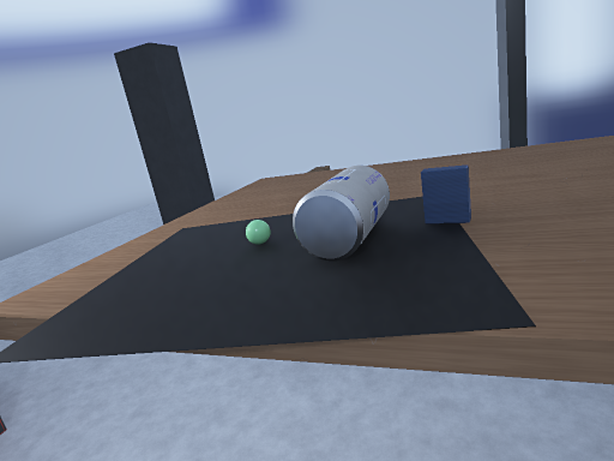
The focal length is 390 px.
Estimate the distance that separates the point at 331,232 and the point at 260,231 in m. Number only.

0.113

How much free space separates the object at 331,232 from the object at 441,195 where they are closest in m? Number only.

0.037

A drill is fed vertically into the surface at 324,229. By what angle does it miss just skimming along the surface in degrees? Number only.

0

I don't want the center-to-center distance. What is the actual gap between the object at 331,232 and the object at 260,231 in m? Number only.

0.060

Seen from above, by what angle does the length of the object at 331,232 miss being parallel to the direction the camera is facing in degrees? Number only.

26

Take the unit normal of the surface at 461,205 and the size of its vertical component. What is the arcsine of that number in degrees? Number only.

0

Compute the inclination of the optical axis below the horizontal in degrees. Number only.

16

